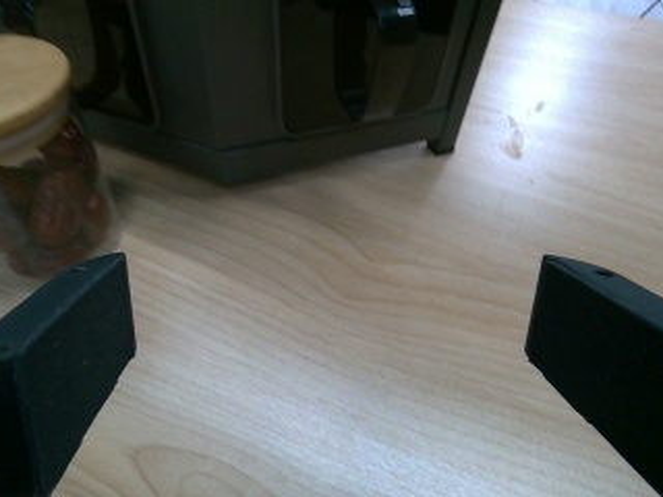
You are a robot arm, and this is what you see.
closest to lens, the surface at (661, 274) or the surface at (572, 61): The surface at (661, 274).
depth at the surface at (367, 191): 21.6 centimeters.
the surface at (332, 69) → the surface at (661, 274) length: 15.7 centimeters.
excess range of the surface at (535, 125) relative to the surface at (355, 431): 12.5 centimeters.
depth to the surface at (332, 69): 17.7 centimeters.
depth reading for the surface at (146, 56): 16.2 centimeters.
